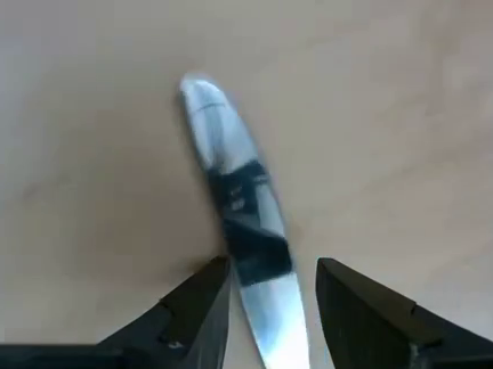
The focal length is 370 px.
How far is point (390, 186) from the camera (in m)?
0.13
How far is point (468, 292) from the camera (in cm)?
15.2
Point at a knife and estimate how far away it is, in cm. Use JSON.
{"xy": [257, 246], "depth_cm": 11.2}
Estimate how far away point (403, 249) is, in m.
0.14
